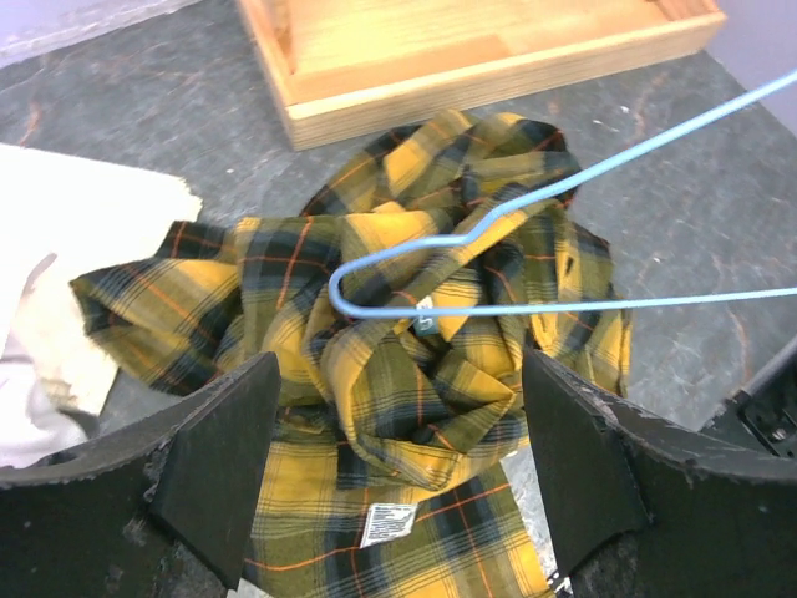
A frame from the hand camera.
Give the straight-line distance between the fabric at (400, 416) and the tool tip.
18.7 cm.
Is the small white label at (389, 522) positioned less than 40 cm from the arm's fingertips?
Yes.
